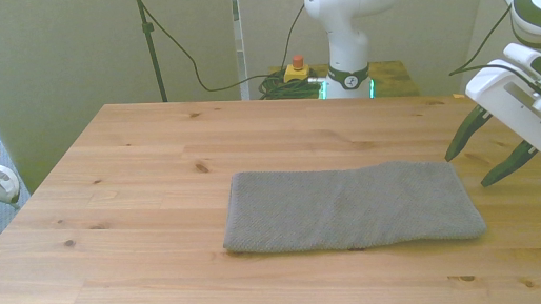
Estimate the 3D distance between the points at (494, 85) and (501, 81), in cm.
1.2
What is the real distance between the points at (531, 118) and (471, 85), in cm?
10.6
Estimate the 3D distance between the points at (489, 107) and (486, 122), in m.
0.027
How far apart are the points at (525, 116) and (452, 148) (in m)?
0.116
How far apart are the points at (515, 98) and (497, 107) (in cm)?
2.8
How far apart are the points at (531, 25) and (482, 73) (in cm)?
9.9
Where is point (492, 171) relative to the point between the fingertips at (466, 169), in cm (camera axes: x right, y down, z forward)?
4.5, 0.4, 0.6
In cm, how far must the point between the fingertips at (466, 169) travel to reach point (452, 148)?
5.1
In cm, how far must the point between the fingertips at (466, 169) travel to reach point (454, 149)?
5.2
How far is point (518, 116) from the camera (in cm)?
62.4
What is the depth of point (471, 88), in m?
0.620
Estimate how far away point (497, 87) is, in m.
0.605
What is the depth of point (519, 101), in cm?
61.5
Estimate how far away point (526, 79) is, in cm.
59.3
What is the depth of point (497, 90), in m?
0.607
